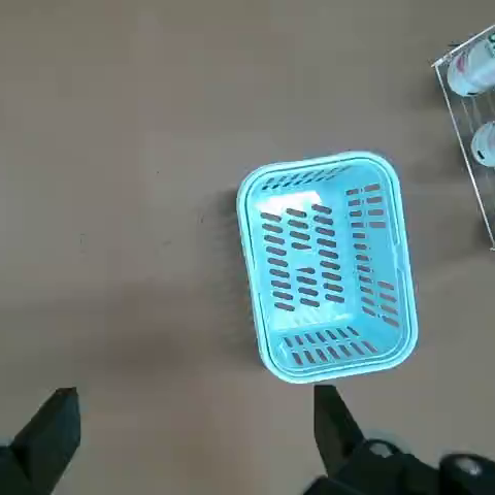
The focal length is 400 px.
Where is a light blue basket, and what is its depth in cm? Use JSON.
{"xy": [322, 219], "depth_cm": 63.3}
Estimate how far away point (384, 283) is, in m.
0.543
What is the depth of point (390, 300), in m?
0.535
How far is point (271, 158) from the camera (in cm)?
63.1
